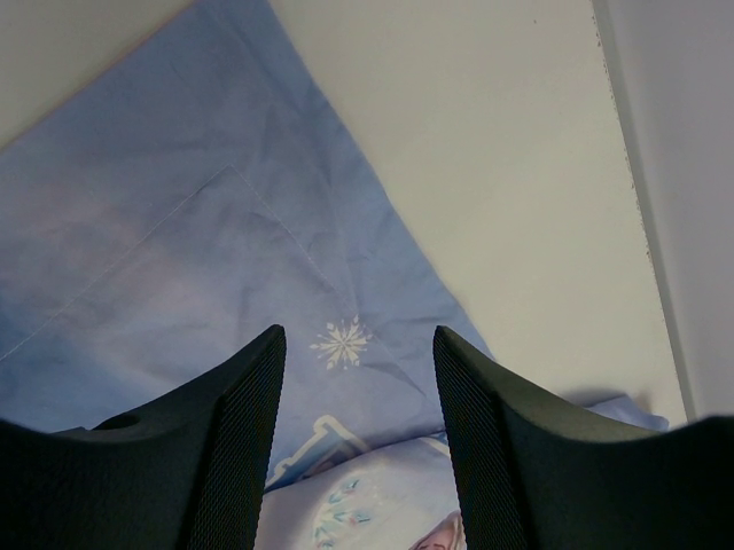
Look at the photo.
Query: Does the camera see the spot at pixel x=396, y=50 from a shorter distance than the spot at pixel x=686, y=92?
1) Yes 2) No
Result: 1
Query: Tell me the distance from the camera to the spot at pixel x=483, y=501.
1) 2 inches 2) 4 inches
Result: 2
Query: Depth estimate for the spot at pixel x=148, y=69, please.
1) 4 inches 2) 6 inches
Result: 2
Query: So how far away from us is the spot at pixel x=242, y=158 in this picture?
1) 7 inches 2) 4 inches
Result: 1
